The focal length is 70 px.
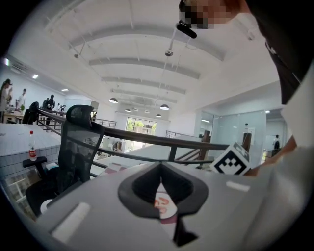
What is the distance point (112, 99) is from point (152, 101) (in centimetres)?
293.9

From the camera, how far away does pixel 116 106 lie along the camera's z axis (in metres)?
5.293

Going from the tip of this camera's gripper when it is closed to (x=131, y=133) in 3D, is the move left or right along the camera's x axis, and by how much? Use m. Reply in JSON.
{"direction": "left", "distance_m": 0.255}

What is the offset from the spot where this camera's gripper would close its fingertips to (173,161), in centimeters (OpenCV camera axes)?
(13.2, 30.0, 56.1)

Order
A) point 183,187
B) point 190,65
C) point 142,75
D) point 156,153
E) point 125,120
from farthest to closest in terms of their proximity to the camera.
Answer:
point 125,120 → point 142,75 → point 190,65 → point 156,153 → point 183,187

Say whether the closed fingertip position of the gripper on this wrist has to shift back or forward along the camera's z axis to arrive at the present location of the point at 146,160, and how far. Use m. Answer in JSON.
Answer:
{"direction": "forward", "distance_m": 0.555}

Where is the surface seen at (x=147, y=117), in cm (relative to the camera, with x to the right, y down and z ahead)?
(-89.6, -61.4, 564.9)

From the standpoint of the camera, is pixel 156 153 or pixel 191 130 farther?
pixel 191 130

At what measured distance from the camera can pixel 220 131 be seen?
3.372 m

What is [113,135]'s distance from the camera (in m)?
0.609

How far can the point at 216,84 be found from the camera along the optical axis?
78.92 inches

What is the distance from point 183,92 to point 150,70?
225.2cm

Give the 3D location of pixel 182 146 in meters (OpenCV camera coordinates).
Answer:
(0.224, 0.208, 0.680)

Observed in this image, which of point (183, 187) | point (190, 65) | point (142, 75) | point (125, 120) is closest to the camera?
point (183, 187)

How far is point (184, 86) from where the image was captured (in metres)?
3.795

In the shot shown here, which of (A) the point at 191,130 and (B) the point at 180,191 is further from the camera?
(A) the point at 191,130

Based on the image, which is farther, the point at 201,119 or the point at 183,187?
the point at 201,119

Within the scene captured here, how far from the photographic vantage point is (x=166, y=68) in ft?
8.677

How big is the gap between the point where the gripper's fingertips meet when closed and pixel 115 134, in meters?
0.641

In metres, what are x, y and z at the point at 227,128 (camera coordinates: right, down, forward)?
(3.460, 0.171, 2.959)

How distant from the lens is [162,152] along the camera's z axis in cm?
202.3

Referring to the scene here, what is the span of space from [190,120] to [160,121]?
2.495 m

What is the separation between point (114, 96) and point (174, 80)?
4466mm

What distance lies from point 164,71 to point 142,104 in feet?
10.586

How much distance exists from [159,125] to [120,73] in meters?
4.236

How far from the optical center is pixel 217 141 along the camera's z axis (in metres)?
3.398

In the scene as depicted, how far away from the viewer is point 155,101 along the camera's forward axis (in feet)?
18.391
